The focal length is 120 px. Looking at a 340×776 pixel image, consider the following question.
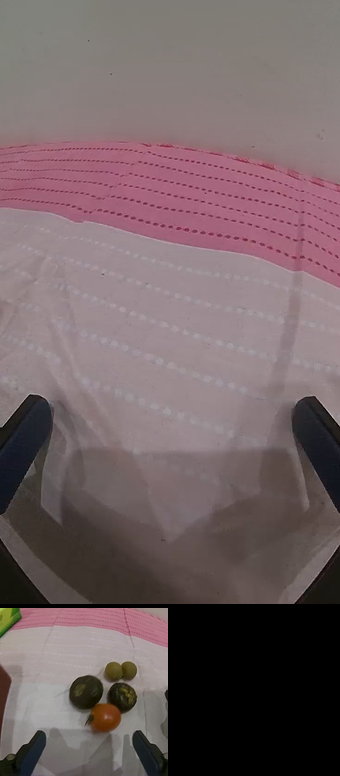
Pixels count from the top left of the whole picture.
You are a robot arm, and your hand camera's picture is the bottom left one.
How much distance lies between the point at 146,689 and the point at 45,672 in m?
0.15

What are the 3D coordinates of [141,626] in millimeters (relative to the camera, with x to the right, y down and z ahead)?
(136, -160, 236)

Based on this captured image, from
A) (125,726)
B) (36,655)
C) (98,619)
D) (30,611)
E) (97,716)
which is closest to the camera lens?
(97,716)

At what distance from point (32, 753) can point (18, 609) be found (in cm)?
30.5

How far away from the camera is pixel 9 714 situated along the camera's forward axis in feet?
0.45

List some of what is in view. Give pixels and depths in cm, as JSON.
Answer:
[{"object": "tomato", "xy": [105, 717], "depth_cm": 11.5}, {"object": "cloth", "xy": [71, 648], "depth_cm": 18.7}]

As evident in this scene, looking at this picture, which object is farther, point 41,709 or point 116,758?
point 41,709

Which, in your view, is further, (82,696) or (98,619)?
(98,619)

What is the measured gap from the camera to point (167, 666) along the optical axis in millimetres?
186

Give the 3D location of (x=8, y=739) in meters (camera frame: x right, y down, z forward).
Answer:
(-0.097, 0.058, 0.123)

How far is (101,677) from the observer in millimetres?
166

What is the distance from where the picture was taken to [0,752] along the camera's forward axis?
0.11 metres

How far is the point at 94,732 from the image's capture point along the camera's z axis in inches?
5.25

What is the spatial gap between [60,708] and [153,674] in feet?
0.50

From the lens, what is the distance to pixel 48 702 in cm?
14.7

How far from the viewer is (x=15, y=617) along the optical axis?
0.711 ft

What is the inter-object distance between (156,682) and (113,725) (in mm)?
112

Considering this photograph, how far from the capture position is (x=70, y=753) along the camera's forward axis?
0.399 feet
